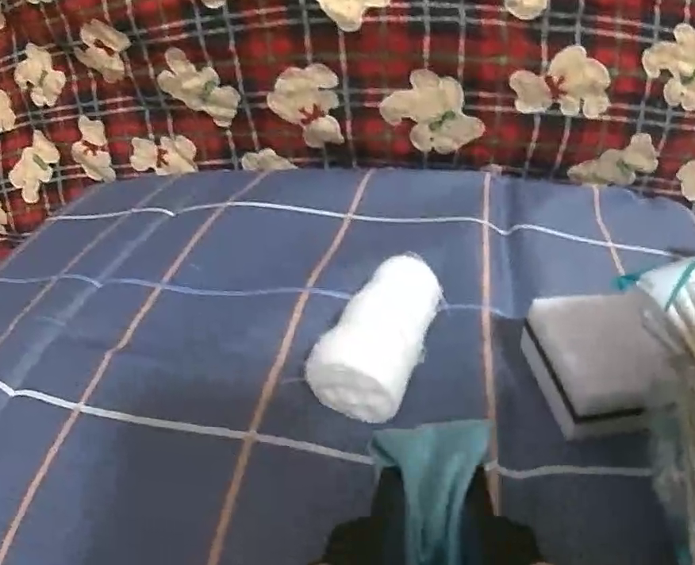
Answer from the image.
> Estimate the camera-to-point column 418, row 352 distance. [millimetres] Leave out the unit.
197
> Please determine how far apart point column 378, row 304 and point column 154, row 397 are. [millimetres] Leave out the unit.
103
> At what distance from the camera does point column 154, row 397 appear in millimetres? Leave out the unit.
193
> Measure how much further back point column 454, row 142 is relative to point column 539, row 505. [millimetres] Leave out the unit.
221
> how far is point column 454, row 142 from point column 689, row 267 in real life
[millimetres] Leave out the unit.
264
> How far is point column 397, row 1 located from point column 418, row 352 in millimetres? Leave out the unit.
246
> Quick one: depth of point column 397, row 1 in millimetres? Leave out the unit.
296
